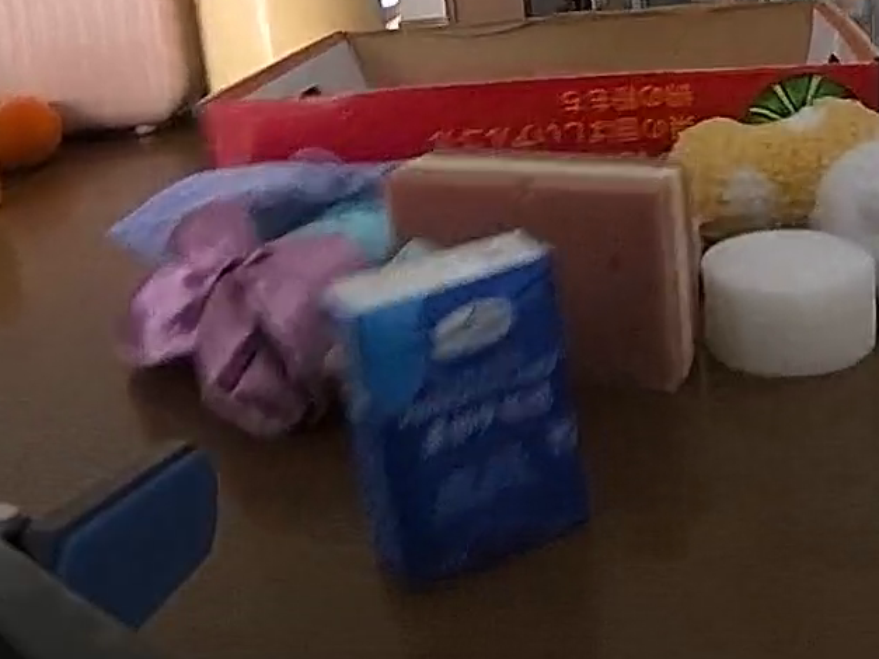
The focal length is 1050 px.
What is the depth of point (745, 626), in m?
0.222
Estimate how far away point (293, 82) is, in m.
0.613
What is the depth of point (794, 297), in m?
0.329
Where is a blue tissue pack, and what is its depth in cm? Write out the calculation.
Position in the image: (459, 398)
Opposite edges: (351, 427), (568, 390)
Apparent span = √((568 - 351)² + (427 - 390)²) = 220 px
Physical span ≈ 5.4 cm
Distance from the camera = focal length × physical span / apparent span = 1050 × 5.4 / 220 = 25.8 cm
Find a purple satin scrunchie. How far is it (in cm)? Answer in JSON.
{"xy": [233, 304], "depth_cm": 32.7}
